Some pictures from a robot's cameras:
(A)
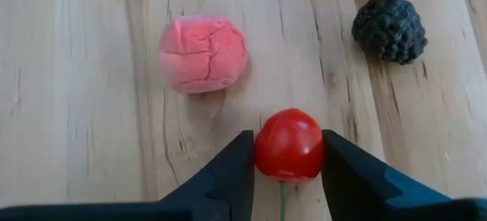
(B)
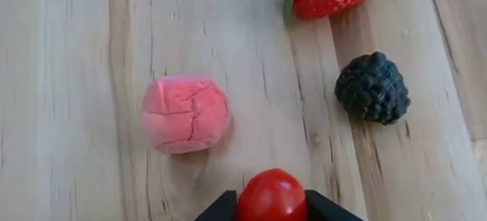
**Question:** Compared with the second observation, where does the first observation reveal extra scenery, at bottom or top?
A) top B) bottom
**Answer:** B) bottom

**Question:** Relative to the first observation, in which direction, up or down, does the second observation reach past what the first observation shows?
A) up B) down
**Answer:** A) up

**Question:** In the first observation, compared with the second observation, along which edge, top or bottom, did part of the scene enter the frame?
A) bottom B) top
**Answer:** A) bottom

